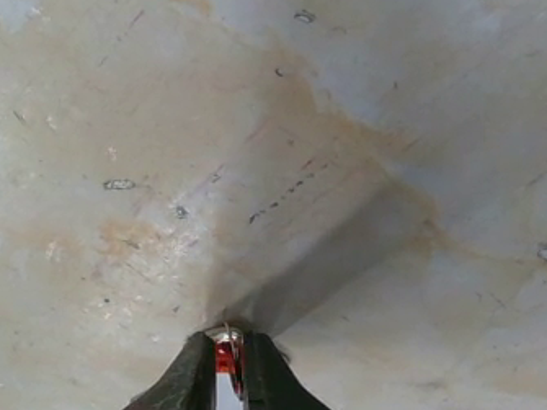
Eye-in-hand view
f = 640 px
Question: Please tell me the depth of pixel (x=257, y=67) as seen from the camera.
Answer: 10.5 cm

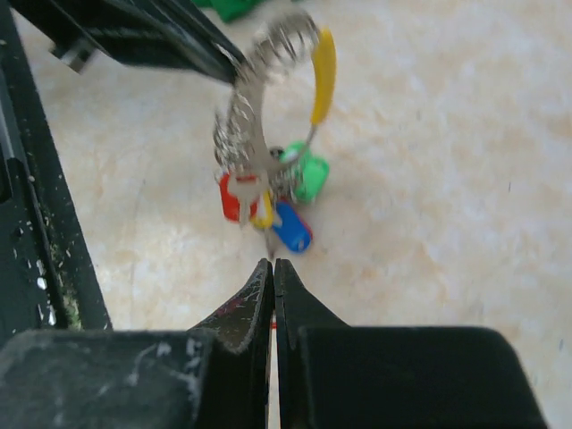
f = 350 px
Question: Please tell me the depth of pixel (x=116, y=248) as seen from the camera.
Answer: 31.5 cm

